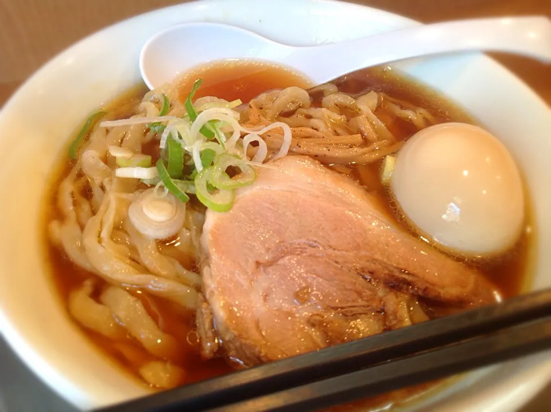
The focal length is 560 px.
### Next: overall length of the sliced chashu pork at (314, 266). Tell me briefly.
around 3.9 inches

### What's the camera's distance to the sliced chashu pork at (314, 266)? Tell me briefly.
I'd say 7.4 inches.

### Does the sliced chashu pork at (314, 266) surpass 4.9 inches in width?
No.

